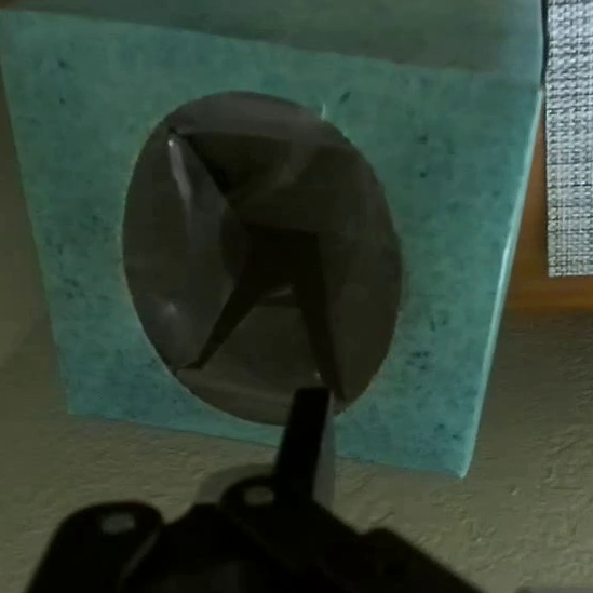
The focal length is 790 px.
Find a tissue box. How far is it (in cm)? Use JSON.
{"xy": [358, 27], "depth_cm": 16.3}
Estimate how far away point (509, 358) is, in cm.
39.9
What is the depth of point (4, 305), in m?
0.444
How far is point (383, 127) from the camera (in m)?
0.153
